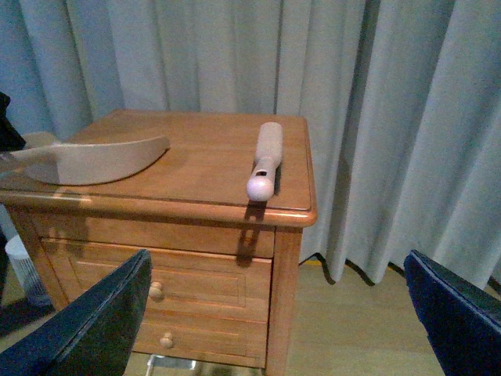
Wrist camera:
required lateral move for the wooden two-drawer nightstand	Left
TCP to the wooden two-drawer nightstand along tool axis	27.4 cm
